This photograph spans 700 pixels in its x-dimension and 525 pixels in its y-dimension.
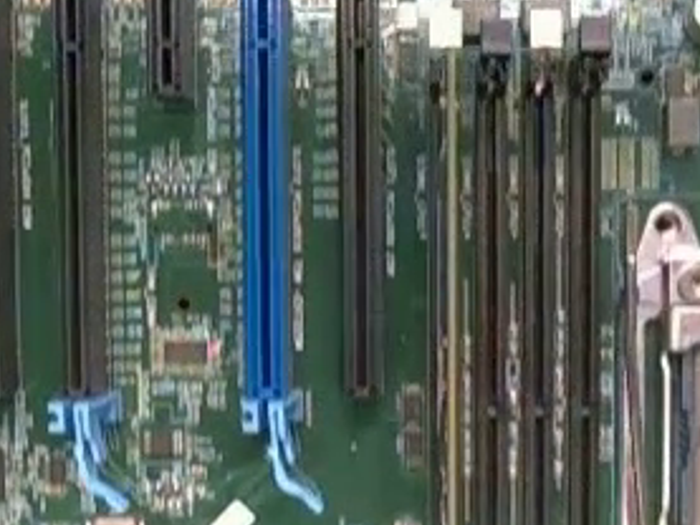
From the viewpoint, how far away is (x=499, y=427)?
0.712 feet

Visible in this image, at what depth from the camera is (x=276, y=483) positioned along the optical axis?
22.3cm

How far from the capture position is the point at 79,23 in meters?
0.216

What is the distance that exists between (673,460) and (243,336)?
0.098 metres

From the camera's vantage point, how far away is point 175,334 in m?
0.224

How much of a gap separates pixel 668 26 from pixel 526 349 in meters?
0.078

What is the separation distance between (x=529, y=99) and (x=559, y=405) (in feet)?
0.220

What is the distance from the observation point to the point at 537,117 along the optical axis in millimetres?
215

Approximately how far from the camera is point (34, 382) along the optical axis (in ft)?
0.742

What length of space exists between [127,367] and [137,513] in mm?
33

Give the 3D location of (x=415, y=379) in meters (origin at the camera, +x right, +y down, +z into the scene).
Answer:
(0.015, 0.026, 0.220)

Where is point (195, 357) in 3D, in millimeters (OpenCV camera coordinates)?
(-34, 21, 223)

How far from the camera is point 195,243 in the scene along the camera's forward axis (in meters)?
0.223

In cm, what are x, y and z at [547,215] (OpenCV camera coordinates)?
(4.3, -1.0, 21.6)

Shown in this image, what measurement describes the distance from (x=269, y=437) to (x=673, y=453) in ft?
0.289

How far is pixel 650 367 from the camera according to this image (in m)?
0.215

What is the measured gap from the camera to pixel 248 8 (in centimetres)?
21.2

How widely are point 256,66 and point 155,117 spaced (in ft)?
0.089
